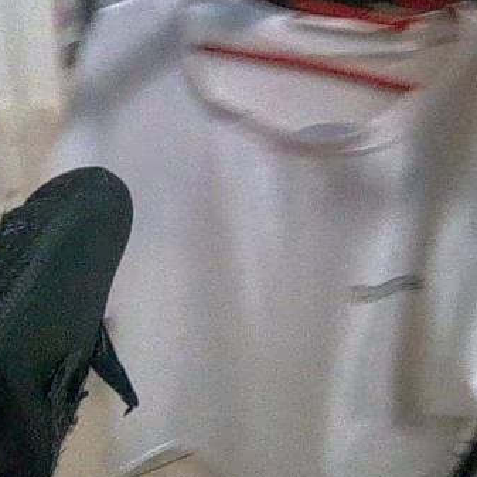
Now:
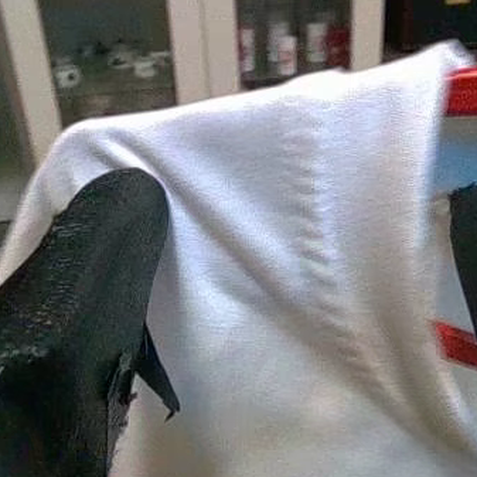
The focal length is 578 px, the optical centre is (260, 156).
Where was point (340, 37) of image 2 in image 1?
hidden
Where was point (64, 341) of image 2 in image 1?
on the gripper
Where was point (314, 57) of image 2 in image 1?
hidden
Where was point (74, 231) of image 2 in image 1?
on the gripper
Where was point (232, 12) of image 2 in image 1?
out of view
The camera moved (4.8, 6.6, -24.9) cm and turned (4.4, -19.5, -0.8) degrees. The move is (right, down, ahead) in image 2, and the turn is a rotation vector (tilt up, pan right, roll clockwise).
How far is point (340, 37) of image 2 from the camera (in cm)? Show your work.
In image 1: hidden, so can't triangulate
Estimated depth ≈ 113.1 cm
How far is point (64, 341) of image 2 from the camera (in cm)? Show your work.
In image 1: it moves with the camera, so can't triangulate
Estimated depth ≈ 6.0 cm
